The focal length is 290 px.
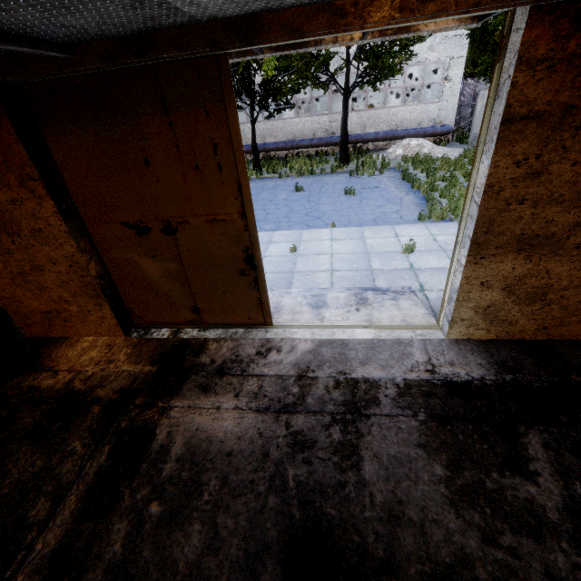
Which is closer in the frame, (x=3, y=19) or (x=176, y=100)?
(x=3, y=19)

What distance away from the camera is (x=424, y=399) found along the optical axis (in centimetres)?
371

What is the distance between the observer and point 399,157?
1891 centimetres

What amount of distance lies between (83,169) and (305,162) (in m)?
17.7

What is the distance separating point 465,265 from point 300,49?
3.85 m

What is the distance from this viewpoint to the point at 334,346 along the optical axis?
15.3ft

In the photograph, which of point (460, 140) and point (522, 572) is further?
point (460, 140)

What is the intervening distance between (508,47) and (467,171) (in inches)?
508

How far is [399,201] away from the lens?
11750 millimetres

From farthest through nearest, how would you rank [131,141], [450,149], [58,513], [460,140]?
[460,140] → [450,149] → [131,141] → [58,513]

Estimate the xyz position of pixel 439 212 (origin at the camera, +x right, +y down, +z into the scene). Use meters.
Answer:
(4.87, -2.53, 9.47)

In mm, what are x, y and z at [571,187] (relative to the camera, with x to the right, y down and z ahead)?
(3115, -1142, 3221)

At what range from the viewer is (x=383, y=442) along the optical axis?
3312 millimetres

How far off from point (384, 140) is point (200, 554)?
948 inches

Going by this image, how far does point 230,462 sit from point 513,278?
4.27 meters

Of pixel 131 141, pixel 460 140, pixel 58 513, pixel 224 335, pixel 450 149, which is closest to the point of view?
pixel 58 513

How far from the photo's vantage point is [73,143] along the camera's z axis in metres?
3.88

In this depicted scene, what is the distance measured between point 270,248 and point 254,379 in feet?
18.1

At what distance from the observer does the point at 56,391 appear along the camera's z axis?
14.6 feet

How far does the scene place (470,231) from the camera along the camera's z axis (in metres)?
3.67

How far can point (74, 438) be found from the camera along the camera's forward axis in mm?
3750

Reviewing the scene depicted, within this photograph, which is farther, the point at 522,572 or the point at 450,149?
the point at 450,149

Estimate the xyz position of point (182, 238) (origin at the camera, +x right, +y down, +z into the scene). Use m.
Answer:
(-1.67, -0.80, 4.47)
